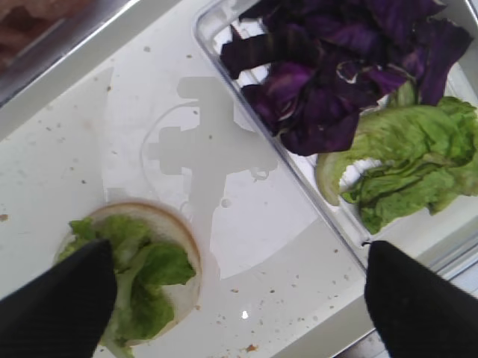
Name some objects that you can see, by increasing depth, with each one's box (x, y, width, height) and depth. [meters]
1. metal tray: [0, 0, 181, 139]; 0.202 m
2. green lettuce leaf: [105, 247, 46, 95]; 0.202 m
3. green lettuce leaf: [58, 218, 38, 44]; 0.216 m
4. green lettuce leaf: [97, 215, 55, 56]; 0.218 m
5. green lettuce leaf: [316, 106, 145, 100]; 0.223 m
6. green lettuce leaf: [438, 97, 39, 69]; 0.224 m
7. green lettuce leaf: [123, 281, 51, 59]; 0.225 m
8. green lettuce leaf: [387, 81, 31, 27]; 0.226 m
9. green lettuce leaf: [137, 242, 59, 50]; 0.231 m
10. green lettuce leaf: [342, 160, 96, 46]; 0.235 m
11. green lettuce leaf: [360, 169, 96, 65]; 0.240 m
12. clear plastic tray: [194, 0, 284, 264]; 0.258 m

